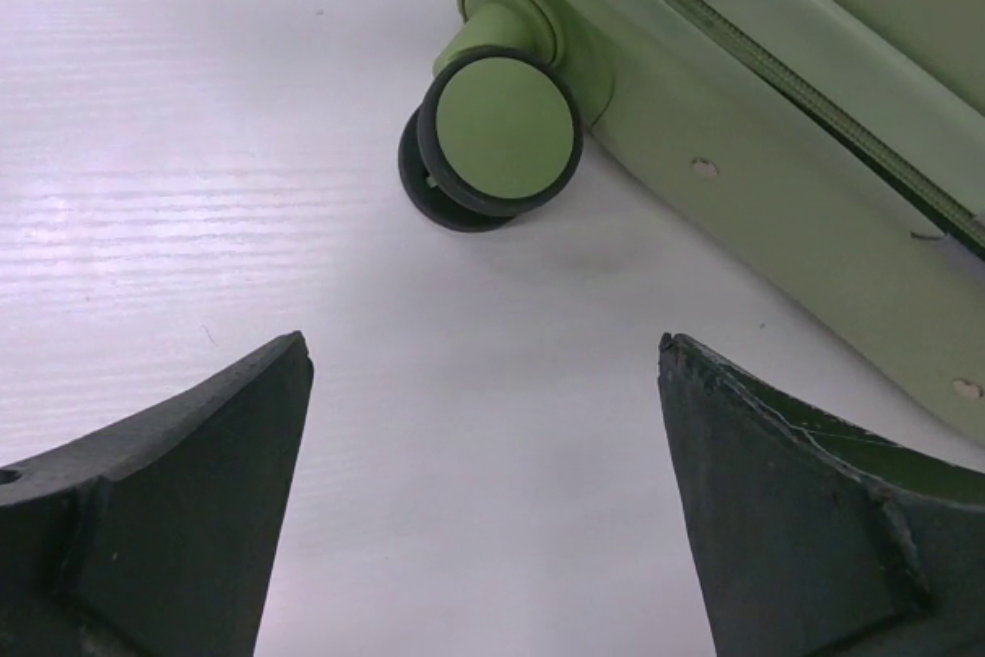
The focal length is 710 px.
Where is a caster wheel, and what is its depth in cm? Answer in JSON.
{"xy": [494, 129], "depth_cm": 22.2}
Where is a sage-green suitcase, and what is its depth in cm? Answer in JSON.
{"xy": [863, 56], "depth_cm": 15.5}
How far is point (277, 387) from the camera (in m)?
0.125
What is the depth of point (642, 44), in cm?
19.8
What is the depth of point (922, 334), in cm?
22.8
